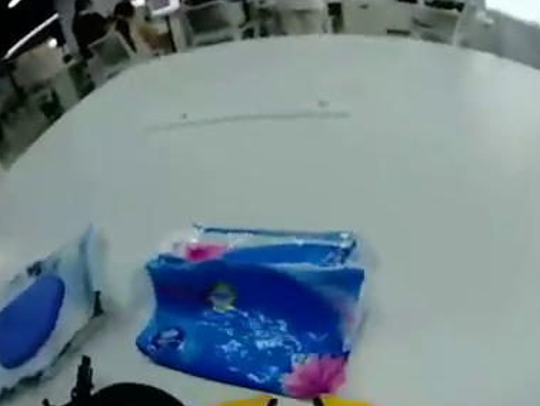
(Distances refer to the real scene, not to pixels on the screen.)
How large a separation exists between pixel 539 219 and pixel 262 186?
261mm

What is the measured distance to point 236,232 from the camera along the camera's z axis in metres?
0.231

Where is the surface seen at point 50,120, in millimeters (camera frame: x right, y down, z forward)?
(-2964, -1254, 3239)

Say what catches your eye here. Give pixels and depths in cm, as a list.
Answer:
- wipes pack (32, 320): 18.0 cm
- small blue packet (256, 308): 16.7 cm

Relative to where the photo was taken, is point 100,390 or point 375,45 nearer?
point 100,390

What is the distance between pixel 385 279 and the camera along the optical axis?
0.180m

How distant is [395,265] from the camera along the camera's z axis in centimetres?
18.7

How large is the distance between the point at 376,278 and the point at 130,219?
0.221m

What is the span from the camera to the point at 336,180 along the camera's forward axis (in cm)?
26.2

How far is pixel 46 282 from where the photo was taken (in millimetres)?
208

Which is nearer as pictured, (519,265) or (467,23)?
(519,265)

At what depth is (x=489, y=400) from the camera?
0.106 m

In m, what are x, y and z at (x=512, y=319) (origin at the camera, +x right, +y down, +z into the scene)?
(0.156, 0.068, 0.138)

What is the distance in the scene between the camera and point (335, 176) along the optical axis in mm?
266

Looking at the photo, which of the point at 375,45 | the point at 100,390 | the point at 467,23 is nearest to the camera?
the point at 100,390

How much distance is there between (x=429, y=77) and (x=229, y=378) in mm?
552

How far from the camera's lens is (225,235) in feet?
0.755

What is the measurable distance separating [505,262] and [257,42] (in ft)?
2.834
